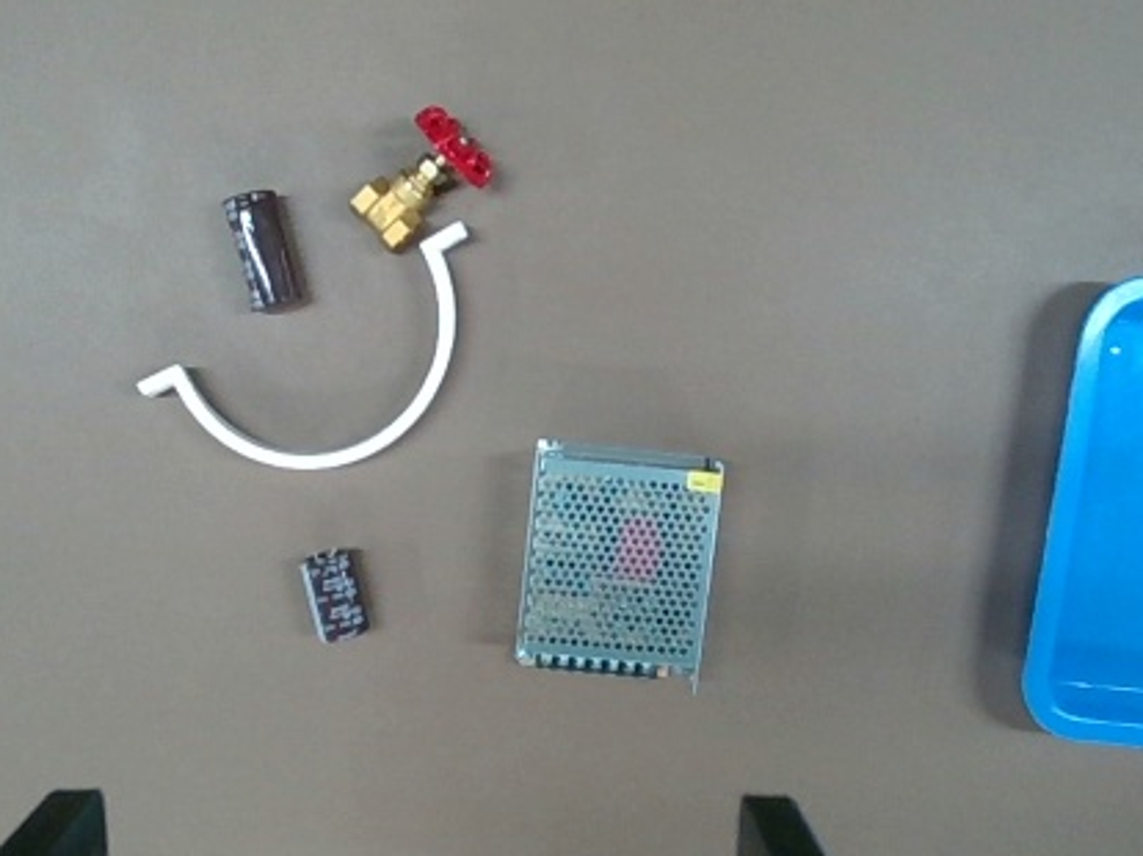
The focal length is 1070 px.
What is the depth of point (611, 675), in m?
0.626
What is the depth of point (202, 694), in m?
0.626
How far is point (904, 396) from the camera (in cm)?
61.3
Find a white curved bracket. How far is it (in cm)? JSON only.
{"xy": [169, 379], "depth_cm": 58.2}
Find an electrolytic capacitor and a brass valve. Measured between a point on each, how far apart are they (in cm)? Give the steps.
Electrolytic capacitor: pixel (255, 214), depth ≈ 57.1 cm
Brass valve: pixel (390, 202), depth ≈ 57.3 cm
Gap across the image ≈ 7.2 cm
Depth gap = 57.3 - 57.1 = 0.2 cm
Straight-line distance = √(gap across the image² + depth gap²) = √(7.2² + 0.2²) = 7.2 cm
